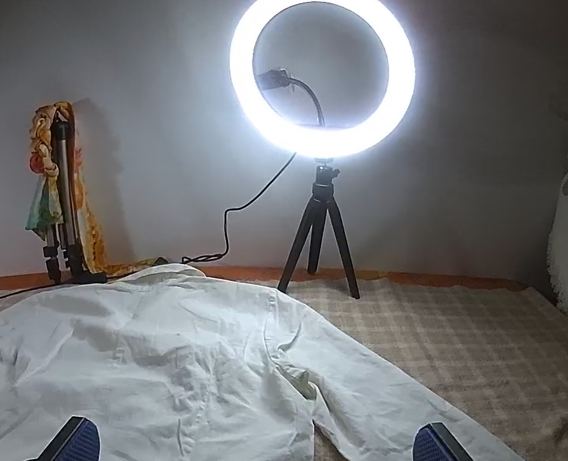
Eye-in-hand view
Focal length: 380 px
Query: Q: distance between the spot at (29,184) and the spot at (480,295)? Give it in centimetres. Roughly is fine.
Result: 88
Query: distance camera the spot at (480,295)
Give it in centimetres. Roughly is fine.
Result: 62
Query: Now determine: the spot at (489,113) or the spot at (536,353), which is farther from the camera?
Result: spot at (489,113)
